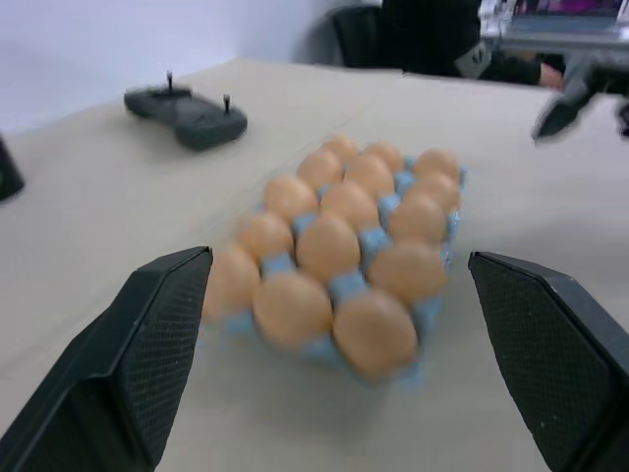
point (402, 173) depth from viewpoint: 13.2 in
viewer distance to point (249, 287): 8.5 in
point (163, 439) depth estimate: 2.8 in
